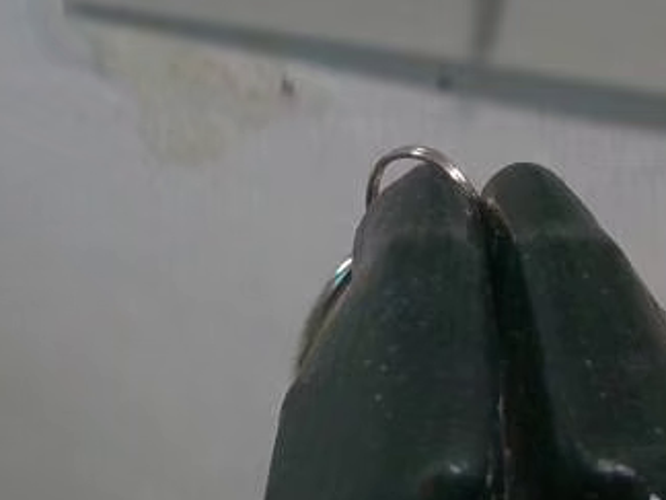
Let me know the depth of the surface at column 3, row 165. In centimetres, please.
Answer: 34.2 cm
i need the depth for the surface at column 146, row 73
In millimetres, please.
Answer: 265 mm
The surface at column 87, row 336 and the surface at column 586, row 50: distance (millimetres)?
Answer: 265 mm
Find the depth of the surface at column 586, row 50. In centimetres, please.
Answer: 17.4 cm
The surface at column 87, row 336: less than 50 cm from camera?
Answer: yes
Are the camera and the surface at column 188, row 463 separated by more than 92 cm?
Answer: no
